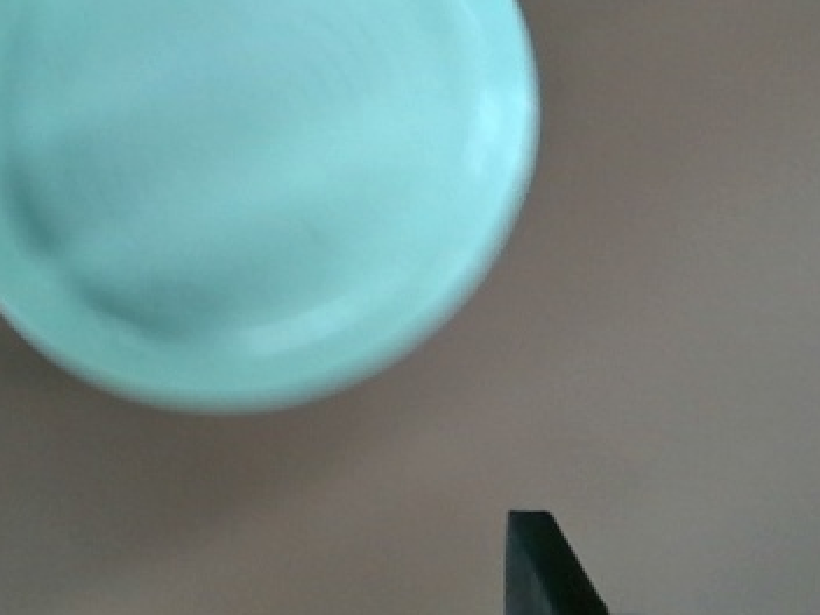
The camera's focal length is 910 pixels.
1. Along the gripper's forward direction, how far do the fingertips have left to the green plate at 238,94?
About 13 cm.
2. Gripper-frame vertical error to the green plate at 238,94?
8 cm up.
